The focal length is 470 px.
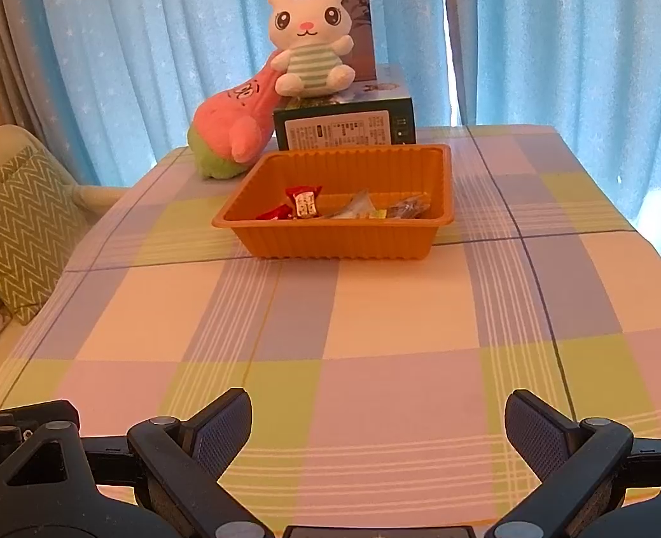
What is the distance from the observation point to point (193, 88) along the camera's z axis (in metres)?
1.103

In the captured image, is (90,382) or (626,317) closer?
(626,317)

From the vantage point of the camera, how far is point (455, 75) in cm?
84.2

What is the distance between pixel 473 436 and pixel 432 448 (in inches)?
1.30

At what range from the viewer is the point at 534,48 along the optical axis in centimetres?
80.1

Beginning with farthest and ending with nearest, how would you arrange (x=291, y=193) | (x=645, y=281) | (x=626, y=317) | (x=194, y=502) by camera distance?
1. (x=291, y=193)
2. (x=645, y=281)
3. (x=626, y=317)
4. (x=194, y=502)

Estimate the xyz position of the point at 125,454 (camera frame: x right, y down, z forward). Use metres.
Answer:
(-0.042, 0.037, 0.085)

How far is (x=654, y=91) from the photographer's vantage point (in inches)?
27.97

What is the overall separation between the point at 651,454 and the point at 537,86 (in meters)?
0.931

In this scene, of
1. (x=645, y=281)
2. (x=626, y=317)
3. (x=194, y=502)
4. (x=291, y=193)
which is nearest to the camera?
(x=194, y=502)

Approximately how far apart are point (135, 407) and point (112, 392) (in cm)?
3.9

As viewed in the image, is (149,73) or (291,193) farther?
(149,73)

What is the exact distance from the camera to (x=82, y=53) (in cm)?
120.3

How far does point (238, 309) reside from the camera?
51.7cm

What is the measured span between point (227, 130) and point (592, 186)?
57.0 centimetres

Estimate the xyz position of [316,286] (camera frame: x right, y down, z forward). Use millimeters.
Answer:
(-15, 19, 527)

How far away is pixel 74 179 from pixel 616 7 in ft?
5.396

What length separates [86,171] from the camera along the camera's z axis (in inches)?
58.45

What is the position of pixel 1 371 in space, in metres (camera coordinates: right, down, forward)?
(-0.412, 0.121, 0.480)

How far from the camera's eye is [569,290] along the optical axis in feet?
1.496

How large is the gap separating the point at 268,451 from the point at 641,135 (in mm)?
887

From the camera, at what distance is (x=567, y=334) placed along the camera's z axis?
1.341 ft

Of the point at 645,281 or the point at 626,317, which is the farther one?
the point at 645,281
